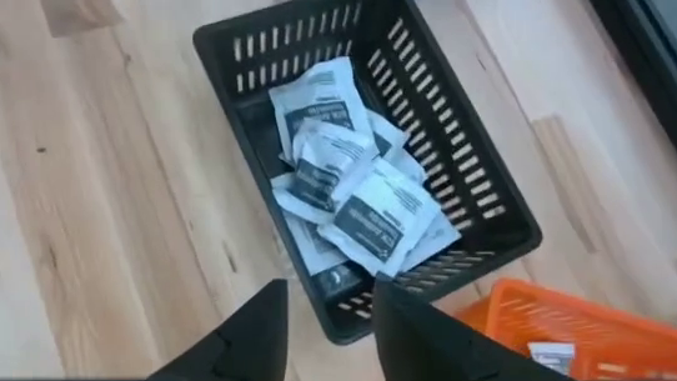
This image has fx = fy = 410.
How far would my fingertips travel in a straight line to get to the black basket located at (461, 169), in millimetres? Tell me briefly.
Roughly 133 mm.
